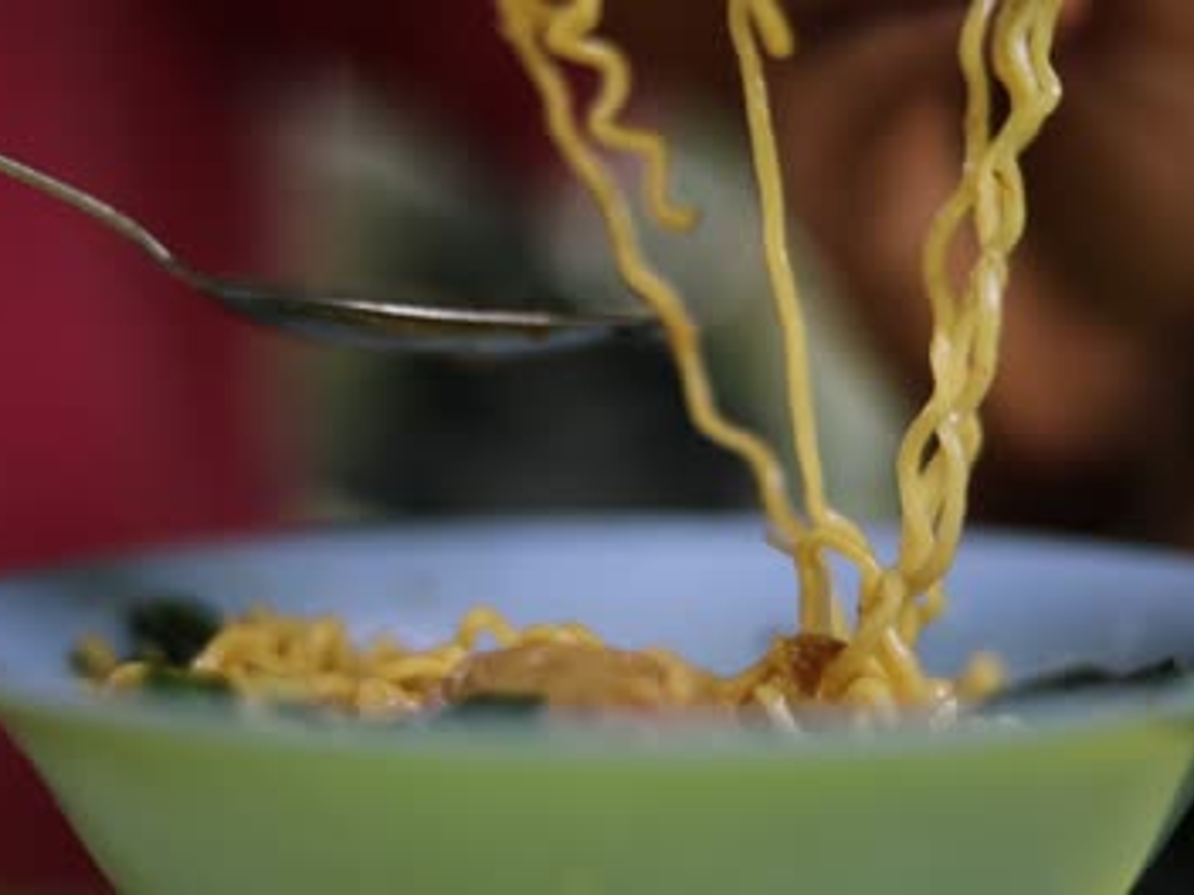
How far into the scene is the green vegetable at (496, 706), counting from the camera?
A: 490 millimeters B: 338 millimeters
B
